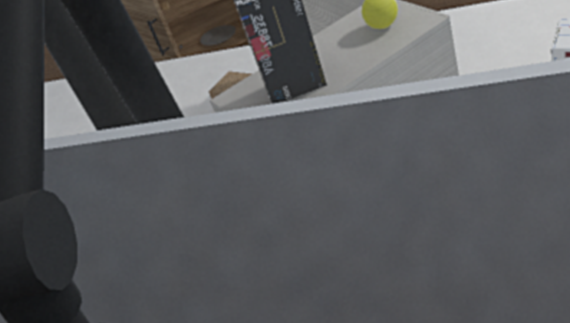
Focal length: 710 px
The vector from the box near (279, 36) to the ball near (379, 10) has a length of 7.7 inches.
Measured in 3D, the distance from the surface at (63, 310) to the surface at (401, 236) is 14.8 inches.
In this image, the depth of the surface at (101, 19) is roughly 29.3 inches.
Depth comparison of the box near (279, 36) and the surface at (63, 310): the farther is the box near (279, 36).
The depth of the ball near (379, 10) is 43.1 inches.
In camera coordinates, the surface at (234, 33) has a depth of 112.7 inches.
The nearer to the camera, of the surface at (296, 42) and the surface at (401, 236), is the surface at (401, 236).
